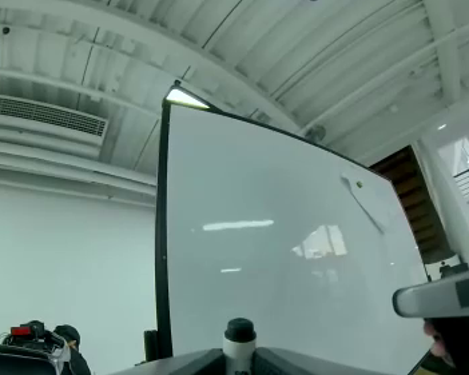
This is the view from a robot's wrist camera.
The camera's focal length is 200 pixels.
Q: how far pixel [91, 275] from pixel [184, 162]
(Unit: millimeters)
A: roughly 1786 mm
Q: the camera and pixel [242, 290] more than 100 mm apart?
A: Yes
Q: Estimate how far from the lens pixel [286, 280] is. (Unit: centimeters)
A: It's roughly 37.8 cm from the lens.
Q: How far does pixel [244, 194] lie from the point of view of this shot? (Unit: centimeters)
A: Around 46.4 cm.
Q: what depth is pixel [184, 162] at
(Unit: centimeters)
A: Looks like 44.7 cm.
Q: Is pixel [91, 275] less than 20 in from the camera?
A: No
